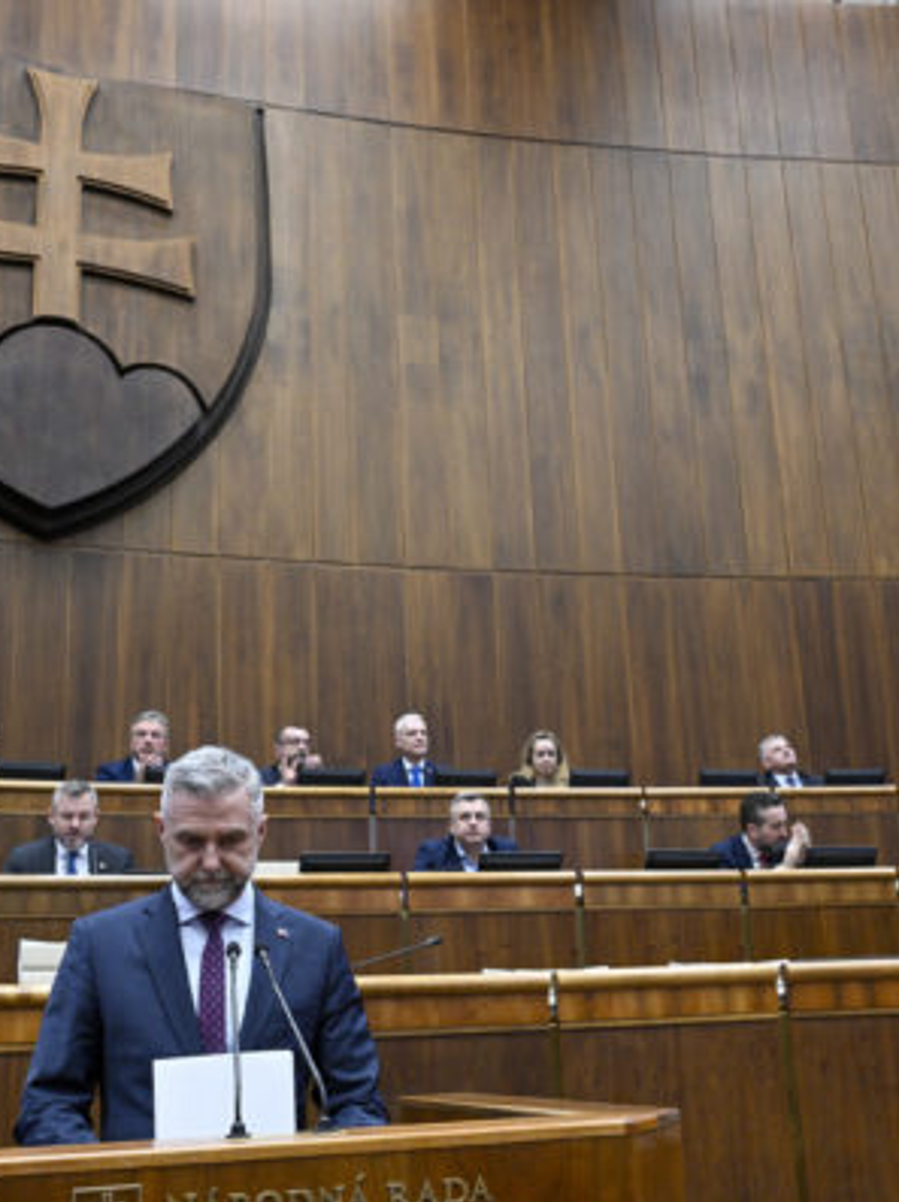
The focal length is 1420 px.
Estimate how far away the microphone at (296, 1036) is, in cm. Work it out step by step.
Edges: (264, 945), (327, 1119)
Actual span across the view ~ 26.0 cm
Span in the image = sqrt((327 - 264)**2 + (1119 - 945)**2) = 185 px
Depth = focal length * actual span / span in the image = 1420 * 26.0 / 185 = 199.6 cm
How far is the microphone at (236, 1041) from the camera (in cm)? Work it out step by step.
Edges: (235, 945), (237, 1139)
Actual span across the view ~ 28.0 cm
Span in the image = sqrt((237 - 235)**2 + (1139 - 945)**2) = 194 px
Depth = focal length * actual span / span in the image = 1420 * 28.0 / 194 = 204.9 cm
